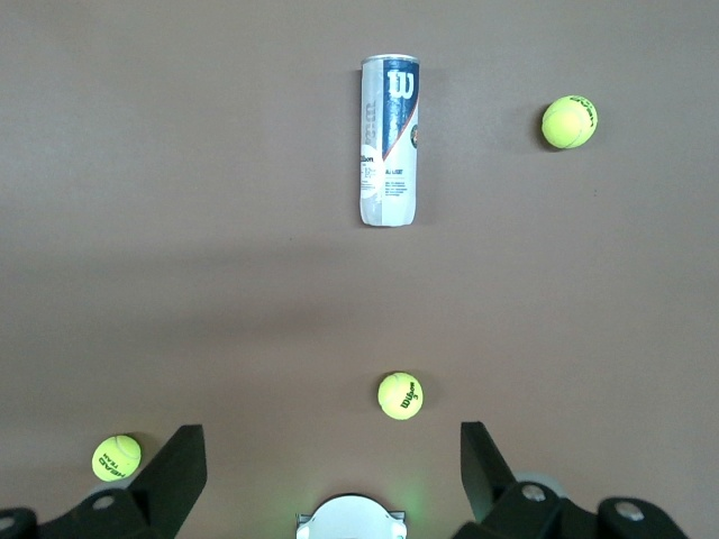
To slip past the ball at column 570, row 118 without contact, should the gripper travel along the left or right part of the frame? Left
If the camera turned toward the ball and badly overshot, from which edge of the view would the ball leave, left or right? Left
